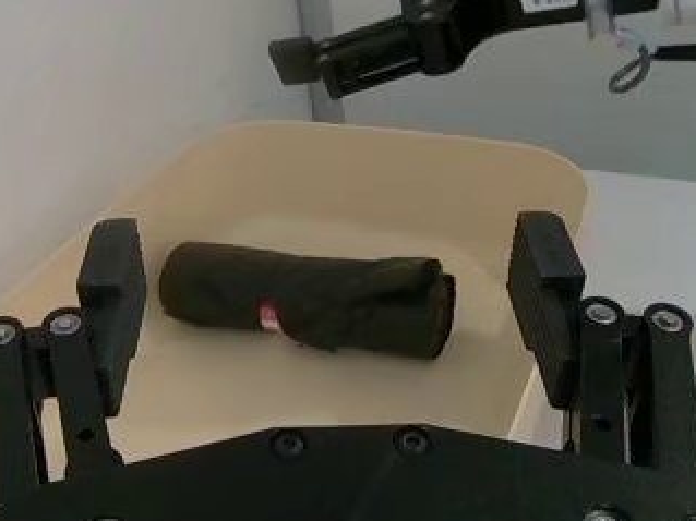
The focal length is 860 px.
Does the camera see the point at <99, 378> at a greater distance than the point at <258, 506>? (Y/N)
Y
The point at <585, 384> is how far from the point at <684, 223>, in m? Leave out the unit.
0.501
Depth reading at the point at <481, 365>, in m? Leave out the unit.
0.517
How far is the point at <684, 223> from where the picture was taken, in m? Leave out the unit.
0.605
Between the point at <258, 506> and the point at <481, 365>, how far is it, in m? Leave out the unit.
0.418
